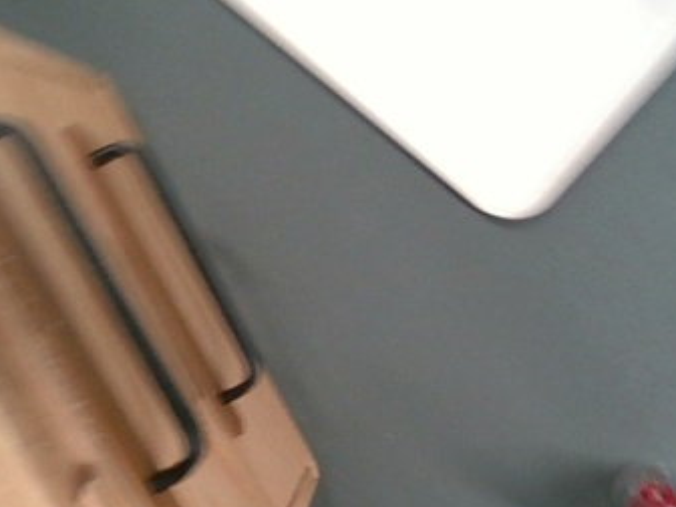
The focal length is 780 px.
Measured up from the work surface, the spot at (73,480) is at 0.32 meters.
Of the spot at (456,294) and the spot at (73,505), the spot at (73,505) is higher.
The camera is 0.58 meters above the work surface.
